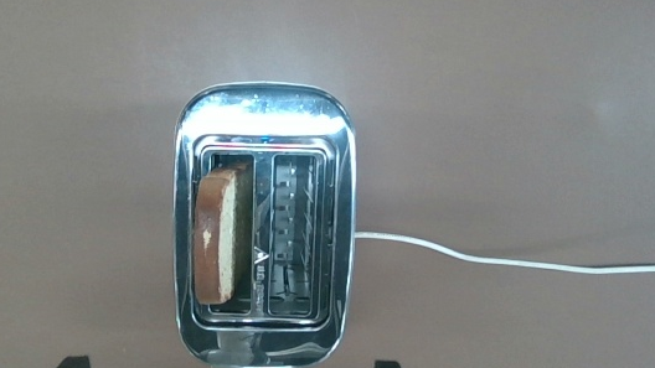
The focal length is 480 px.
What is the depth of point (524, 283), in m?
0.60
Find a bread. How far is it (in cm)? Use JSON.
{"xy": [220, 234], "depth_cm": 35.7}
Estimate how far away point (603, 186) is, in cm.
57.9
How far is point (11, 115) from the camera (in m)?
0.57
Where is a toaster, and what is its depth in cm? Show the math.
Position in the image: (267, 120)
Edge pixels: (174, 228), (354, 228)
Apparent size = 354 − 174 = 180 px
Real size ≈ 15.3 cm
Distance from the camera = focal length × real size / apparent size = 480 × 15.3 / 180 = 40.8 cm
